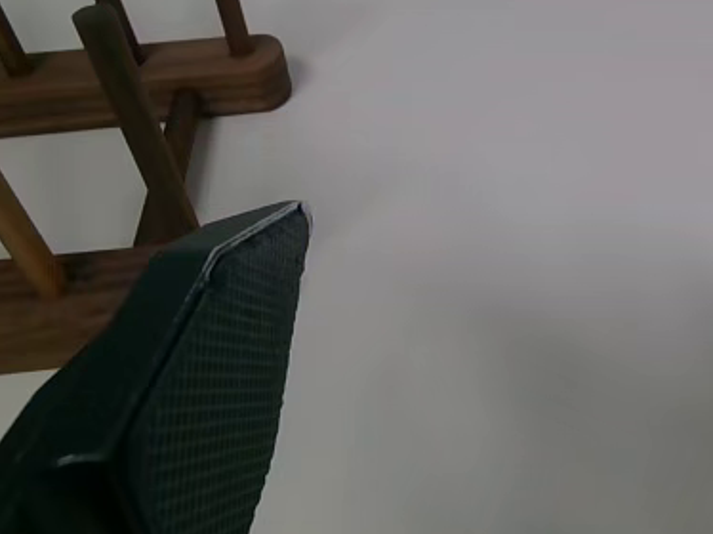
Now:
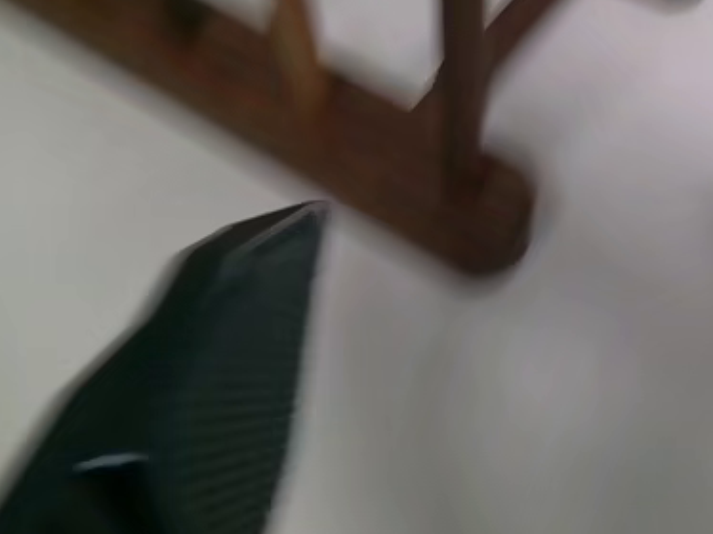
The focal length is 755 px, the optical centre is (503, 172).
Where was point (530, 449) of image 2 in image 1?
out of view
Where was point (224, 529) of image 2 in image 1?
on the gripper
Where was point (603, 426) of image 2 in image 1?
out of view
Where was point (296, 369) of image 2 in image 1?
on the gripper
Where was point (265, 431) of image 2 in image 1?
on the gripper
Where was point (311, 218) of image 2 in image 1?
on the gripper
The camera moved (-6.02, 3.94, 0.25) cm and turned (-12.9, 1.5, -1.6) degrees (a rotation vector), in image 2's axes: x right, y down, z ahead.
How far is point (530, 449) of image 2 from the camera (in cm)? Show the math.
Same point in image 1: out of view, so can't triangulate
Estimated depth ≈ 13.2 cm
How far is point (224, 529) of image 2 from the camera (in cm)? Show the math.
Same point in image 1: it moves with the camera, so can't triangulate
Estimated depth ≈ 6.9 cm
